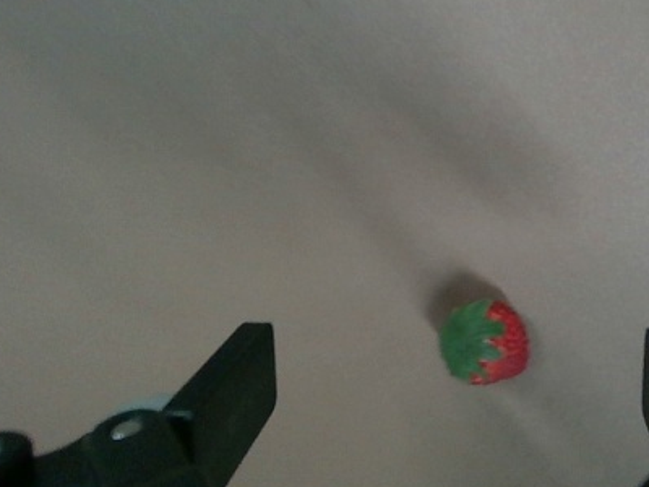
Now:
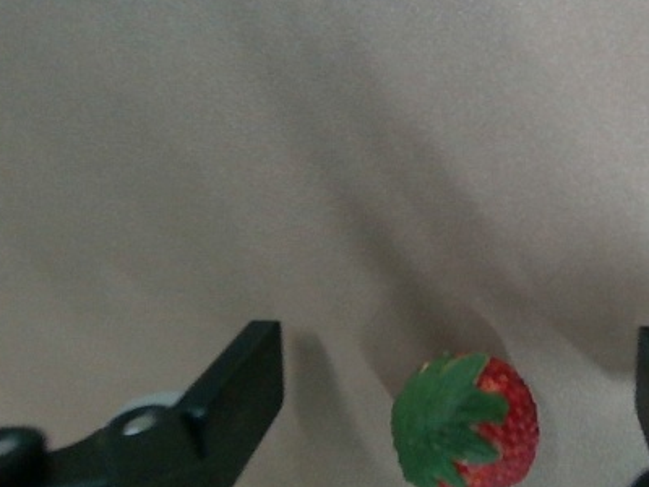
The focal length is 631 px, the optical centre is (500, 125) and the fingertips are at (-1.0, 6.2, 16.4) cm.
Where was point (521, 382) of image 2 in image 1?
[514, 312]
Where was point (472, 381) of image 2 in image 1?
[483, 315]
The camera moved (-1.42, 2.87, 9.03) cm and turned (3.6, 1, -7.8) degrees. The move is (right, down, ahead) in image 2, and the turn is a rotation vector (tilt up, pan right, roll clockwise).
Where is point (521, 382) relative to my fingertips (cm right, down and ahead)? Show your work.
In image 1: (514, 312)
Lens distortion: small
Corrected for the turn = (514, 312) rotated by (-3.6, -1, 7.8) degrees = (474, 355)
Disparity in x = 474 − 521 = -47 px
Pixels from centre = 474 − 500 = -26 px
Depth = (focal length × move right − pixels from centre × move ahead) ÷ disparity = (631 × (-1.42) − (-26) × 9.03) ÷ (-47) = (-896.02 − (-234.78)) ÷ (-47) = -661.24 ÷ (-47) = 14.1 cm
Right of the camera = (x − centre x) × depth ÷ focal length = (521 − 500) × 14.1 ÷ 631 = 0.5 cm
Down from the camera = (y − centre y) × depth ÷ focal length = (382 − 125) × 14.1 ÷ 631 = 5.7 cm
Offset = (right, down, depth) − fingertips = (0.5, 5.7, 14.1) − (-1.0, 6.2, 16.4) = (1.5, -0.5, -2.3) cm
If I closed now, would that point be between the fingertips? yes
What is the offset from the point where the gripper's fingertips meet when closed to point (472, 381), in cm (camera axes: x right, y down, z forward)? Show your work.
In image 1: (483, 315)
Lens distortion: small
Corrected for the turn = (483, 315) rotated by (-3.6, -1, 7.8) degrees = (443, 354)
Disparity in x = 443 − 472 = -29 px
Pixels from centre = 443 − 500 = -57 px
Depth = (focal length × move right − pixels from centre × move ahead) ÷ disparity = (631 × (-1.42) − (-57) × 9.03) ÷ (-29) = (-896.02 − (-514.71)) ÷ (-29) = -381.31 ÷ (-29) = 13.1 cm
Right of the camera = (x − centre x) × depth ÷ focal length = (472 − 500) × 13.1 ÷ 631 = -0.6 cm
Down from the camera = (y − centre y) × depth ÷ focal length = (381 − 125) × 13.1 ÷ 631 = 5.3 cm
Offset = (right, down, depth) − fingertips = (-0.6, 5.3, 13.1) − (-1.0, 6.2, 16.4) = (0.4, -0.9, -3.3) cm
If I closed now, would that point be between the fingertips? maybe
